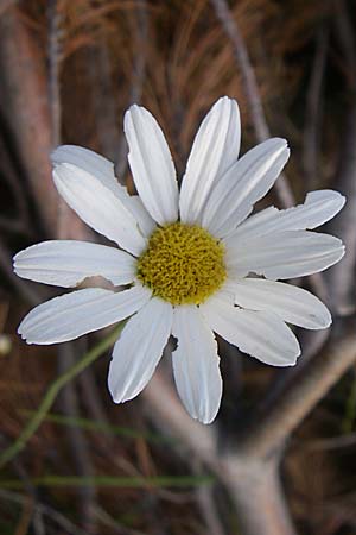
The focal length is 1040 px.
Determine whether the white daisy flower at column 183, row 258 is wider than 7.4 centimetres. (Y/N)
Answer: N
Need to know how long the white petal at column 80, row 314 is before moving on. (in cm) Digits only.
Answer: 1.9
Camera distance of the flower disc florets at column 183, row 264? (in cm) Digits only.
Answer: 15.8
